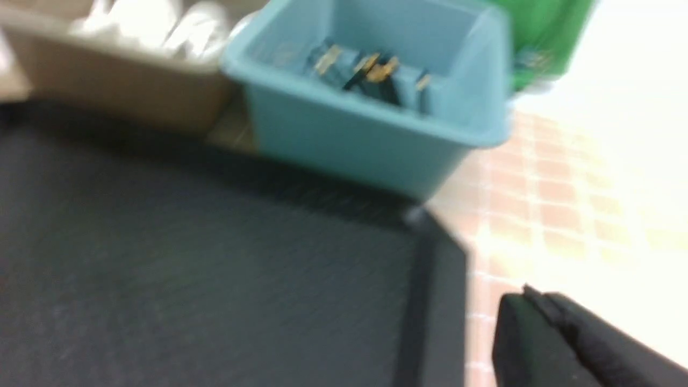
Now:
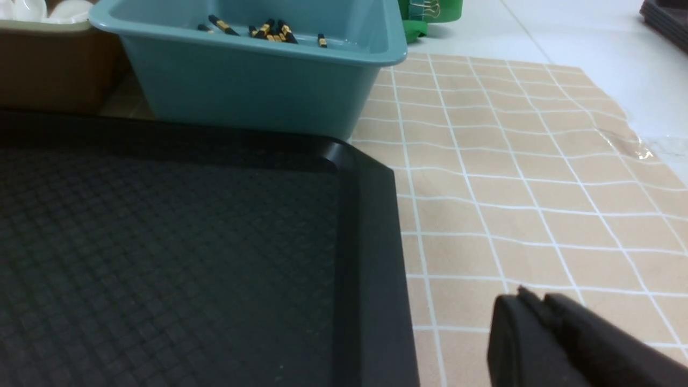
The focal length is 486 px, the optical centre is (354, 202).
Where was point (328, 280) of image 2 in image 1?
[390, 353]
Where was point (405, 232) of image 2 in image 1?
[470, 315]
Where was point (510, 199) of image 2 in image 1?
[581, 295]
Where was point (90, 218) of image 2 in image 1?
[191, 247]
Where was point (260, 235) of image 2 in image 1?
[335, 292]
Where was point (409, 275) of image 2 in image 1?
[467, 361]
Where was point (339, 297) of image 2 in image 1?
[398, 375]
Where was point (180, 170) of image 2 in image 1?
[272, 209]
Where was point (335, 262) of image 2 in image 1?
[399, 334]
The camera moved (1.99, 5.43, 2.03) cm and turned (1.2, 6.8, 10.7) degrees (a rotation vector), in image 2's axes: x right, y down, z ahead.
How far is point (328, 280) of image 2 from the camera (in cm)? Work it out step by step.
In image 1: (390, 353)
Lens distortion: small
Corrected for the turn = (390, 353) rotated by (-1.2, -6.8, -10.7) degrees = (361, 359)
Shift in y = 359 - 280 = 79 px
Pixels from centre = 359 - 202 = 157 px
Depth = (focal length × move down - pixels from centre × move ahead) / shift = (486 × 5.43 - 157 × 2.03) / 79 = (2638.98 - 318.71) / 79 = 2320.27 / 79 = 29.4 cm
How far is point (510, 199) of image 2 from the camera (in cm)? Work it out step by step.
In image 1: (581, 295)
Lens distortion: small
Corrected for the turn = (581, 295) rotated by (-1.2, -6.8, -10.7) degrees = (528, 264)
Shift in y = 264 - 199 = 65 px
Pixels from centre = 264 - 202 = 62 px
Depth = (focal length × move down - pixels from centre × move ahead) / shift = (486 × 5.43 - 62 × 2.03) / 65 = (2638.98 - 125.86) / 65 = 2513.12 / 65 = 38.7 cm
